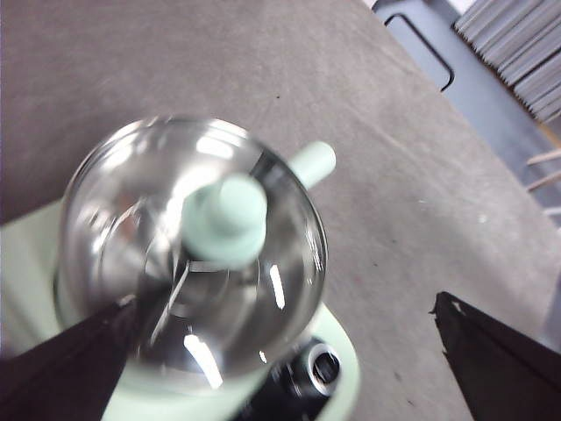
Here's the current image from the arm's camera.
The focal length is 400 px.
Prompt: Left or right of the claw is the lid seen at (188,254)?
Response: Left

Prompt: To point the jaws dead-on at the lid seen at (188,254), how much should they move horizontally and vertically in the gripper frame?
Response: Left 0.053 m / down 0.024 m

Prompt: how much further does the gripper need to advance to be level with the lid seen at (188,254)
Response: 0.083 m

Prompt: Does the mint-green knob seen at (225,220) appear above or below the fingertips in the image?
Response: Above

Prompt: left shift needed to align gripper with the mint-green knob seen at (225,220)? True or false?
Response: True

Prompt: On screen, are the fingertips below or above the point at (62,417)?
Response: Above

